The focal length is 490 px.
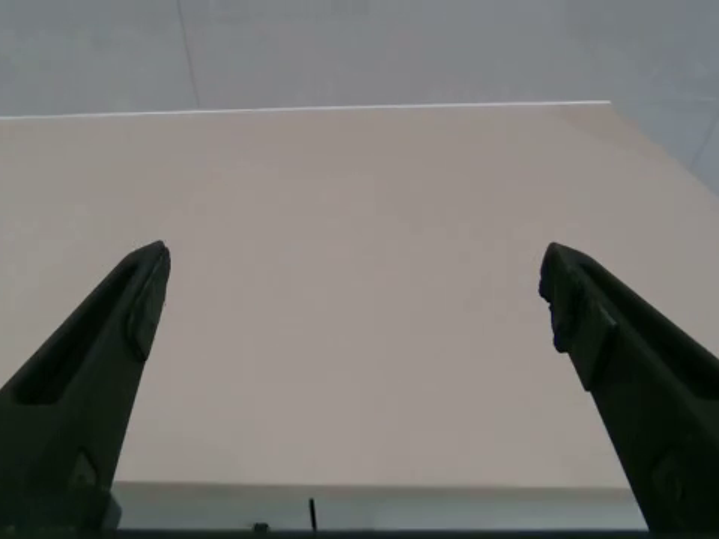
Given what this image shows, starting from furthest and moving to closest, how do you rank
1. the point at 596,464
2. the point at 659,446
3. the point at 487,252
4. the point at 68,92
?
1. the point at 68,92
2. the point at 487,252
3. the point at 596,464
4. the point at 659,446

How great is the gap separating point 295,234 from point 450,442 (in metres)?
0.247

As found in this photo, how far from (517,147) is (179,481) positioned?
52.2cm

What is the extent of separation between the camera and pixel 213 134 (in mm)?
628

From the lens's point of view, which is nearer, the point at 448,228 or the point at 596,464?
the point at 596,464

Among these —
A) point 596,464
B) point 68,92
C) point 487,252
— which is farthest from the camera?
point 68,92

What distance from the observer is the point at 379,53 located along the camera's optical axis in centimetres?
63.8

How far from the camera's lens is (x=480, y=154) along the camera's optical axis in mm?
595

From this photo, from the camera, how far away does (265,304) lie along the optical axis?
40.5 cm

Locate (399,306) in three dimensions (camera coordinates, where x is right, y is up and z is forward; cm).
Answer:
(3.2, -3.0, 40.8)

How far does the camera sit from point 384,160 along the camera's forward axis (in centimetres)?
58.3

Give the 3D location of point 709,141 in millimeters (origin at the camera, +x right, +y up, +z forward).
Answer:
(510, 188, 752)

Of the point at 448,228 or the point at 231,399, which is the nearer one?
the point at 231,399

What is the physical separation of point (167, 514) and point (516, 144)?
54.0cm

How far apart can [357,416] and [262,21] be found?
1.638 feet

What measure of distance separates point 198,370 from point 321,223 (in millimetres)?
198

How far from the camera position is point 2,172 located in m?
0.558

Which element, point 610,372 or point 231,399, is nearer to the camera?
point 610,372

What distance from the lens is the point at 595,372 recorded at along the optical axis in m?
0.103

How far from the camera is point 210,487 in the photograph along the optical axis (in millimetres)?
288

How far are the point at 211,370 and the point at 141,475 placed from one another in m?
0.085

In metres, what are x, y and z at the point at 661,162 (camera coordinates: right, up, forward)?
(0.345, 0.123, 0.586)

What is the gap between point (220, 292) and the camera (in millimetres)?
415
